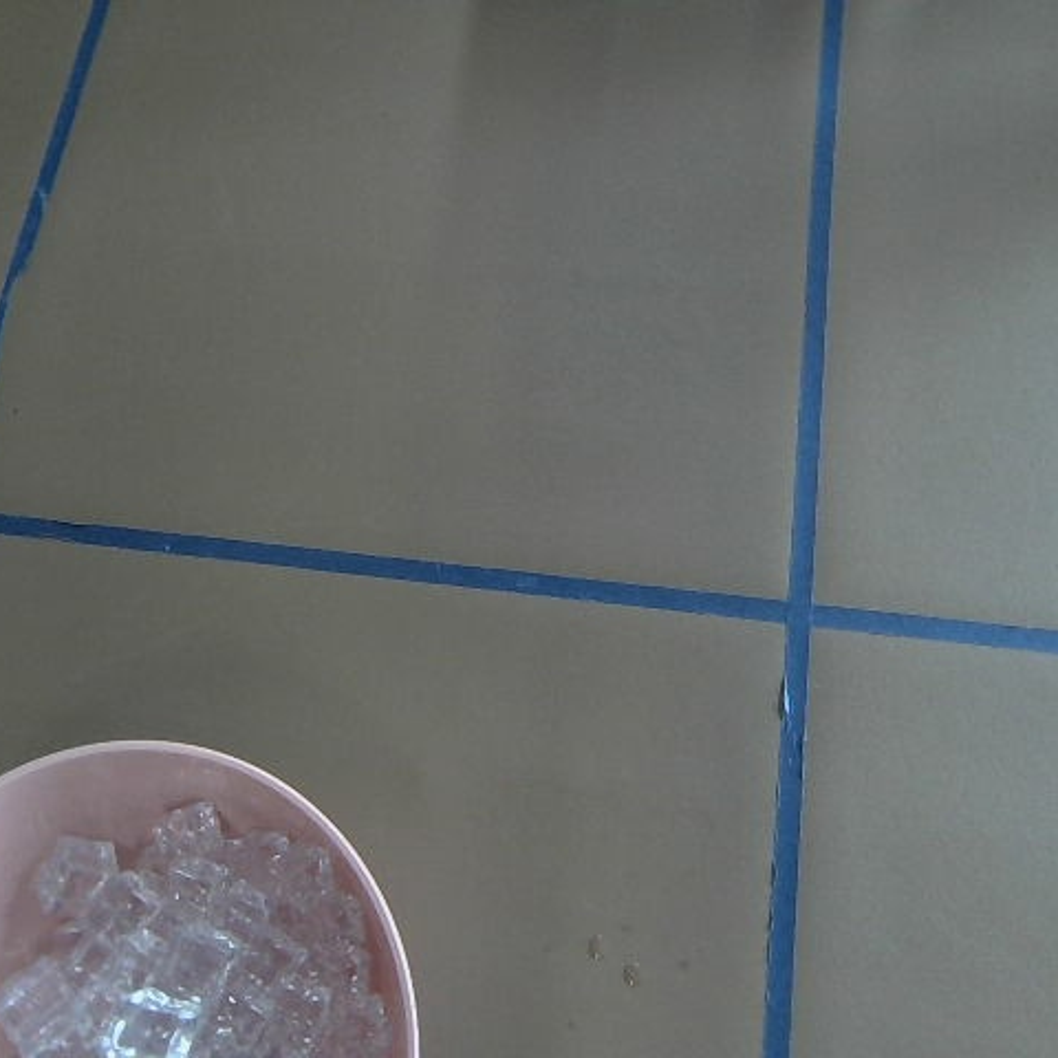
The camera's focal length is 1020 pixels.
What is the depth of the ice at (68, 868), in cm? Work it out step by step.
Real size ~ 2.2 cm
Opposite edges: (52, 854), (93, 890)
Size in the image = sqrt((93 - 52)**2 + (890 - 854)**2) = 55 px
Depth = focal length * real size / size in the image = 1020 * 2.2 / 55 = 40.8 cm
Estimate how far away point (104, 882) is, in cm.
39.9
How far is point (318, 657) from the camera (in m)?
0.46
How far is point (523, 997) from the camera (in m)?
0.41
